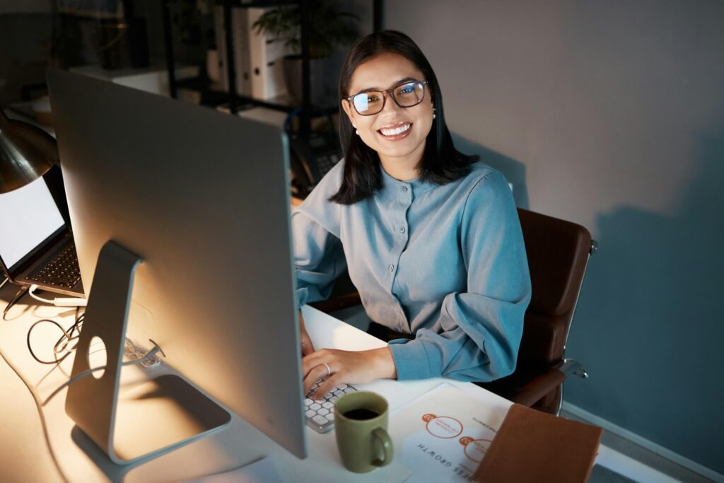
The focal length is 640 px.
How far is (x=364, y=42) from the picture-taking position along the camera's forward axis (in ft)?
4.53

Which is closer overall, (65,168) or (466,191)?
(65,168)

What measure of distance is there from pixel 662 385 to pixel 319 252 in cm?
124

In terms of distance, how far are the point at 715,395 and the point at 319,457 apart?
1.50 meters

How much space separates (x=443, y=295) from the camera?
1400 millimetres

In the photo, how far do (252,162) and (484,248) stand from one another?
2.32ft

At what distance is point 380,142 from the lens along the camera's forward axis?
4.56 feet

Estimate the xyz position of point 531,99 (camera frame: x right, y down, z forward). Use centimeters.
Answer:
(55, -46, 208)

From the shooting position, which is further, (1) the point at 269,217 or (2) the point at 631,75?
(2) the point at 631,75

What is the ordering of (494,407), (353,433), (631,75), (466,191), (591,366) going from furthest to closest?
(591,366), (631,75), (466,191), (494,407), (353,433)

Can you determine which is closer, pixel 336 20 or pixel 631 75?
pixel 631 75

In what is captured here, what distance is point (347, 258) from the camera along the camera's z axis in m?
1.52

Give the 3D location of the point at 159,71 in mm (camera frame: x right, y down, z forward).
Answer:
(-873, -735, 2764)

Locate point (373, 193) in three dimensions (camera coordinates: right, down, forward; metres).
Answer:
(0.03, -0.11, 1.49)

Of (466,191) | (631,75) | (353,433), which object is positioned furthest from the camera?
(631,75)

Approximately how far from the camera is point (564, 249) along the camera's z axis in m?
1.48

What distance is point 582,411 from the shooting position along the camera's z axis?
2293 mm

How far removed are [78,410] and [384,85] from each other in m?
0.85

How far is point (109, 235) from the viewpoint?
3.17 feet

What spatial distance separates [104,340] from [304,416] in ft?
1.23

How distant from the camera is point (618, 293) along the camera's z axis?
2.06 metres

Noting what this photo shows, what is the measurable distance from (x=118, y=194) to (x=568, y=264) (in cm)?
100

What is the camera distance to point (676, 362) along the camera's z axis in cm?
199
